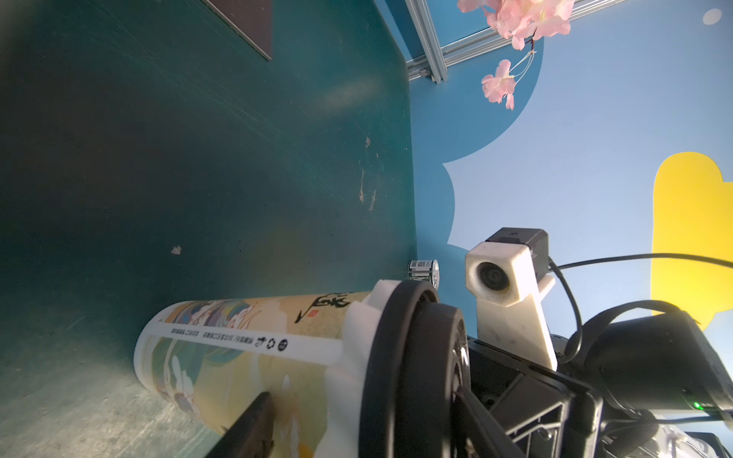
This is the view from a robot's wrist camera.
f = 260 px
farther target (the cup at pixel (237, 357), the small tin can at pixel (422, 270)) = The small tin can.
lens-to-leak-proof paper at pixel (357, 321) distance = 8.6 centimetres.
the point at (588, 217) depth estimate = 54.3 centimetres.
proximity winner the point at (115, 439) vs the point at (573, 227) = The point at (115, 439).
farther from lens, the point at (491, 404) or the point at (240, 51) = The point at (240, 51).
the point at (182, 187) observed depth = 17.5 centimetres.
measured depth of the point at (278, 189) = 25.1 centimetres.
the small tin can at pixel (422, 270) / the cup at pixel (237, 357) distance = 49.6 centimetres.
